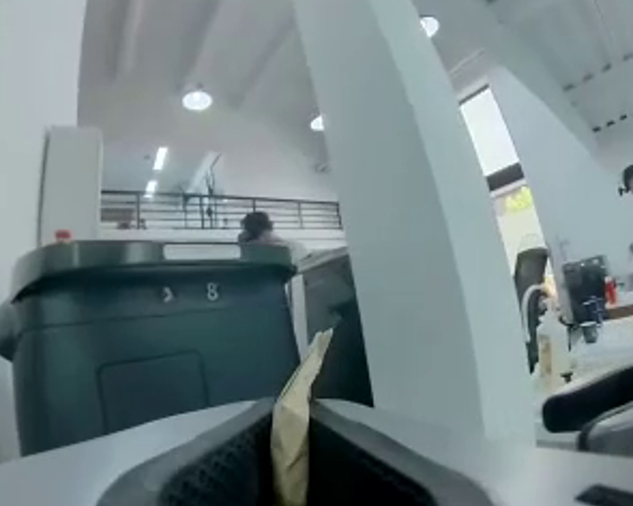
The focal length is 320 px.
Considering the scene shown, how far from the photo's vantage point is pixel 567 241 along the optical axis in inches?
140.84

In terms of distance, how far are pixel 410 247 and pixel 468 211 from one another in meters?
0.121

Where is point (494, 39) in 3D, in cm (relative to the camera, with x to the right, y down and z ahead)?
(125.9, -144.8, 186.2)

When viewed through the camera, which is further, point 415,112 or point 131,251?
point 415,112

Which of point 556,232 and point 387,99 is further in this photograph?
point 556,232

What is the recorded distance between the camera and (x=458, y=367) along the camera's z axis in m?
0.488

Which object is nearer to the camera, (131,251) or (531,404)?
(131,251)

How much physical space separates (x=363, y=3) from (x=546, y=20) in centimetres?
229.2

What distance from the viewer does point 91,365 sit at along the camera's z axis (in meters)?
0.377

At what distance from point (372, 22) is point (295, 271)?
0.541m

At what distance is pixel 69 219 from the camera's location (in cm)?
118.1

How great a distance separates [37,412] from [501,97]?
511.8 centimetres

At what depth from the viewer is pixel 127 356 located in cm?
41.2

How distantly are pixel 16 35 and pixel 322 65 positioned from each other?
2.845ft

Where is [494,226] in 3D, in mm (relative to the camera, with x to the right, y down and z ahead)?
(341, -49, 586)

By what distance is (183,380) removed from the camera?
18.10 inches

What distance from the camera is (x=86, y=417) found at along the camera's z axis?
354mm

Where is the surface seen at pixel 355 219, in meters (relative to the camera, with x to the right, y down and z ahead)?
(0.082, -0.070, 0.677)

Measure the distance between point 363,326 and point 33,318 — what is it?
0.588 m

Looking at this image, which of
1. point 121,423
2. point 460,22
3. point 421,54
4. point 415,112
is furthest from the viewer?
point 460,22

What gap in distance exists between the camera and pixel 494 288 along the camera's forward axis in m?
0.537

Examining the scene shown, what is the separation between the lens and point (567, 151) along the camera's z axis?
339.6 centimetres

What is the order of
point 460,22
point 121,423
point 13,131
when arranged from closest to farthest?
point 121,423 < point 13,131 < point 460,22
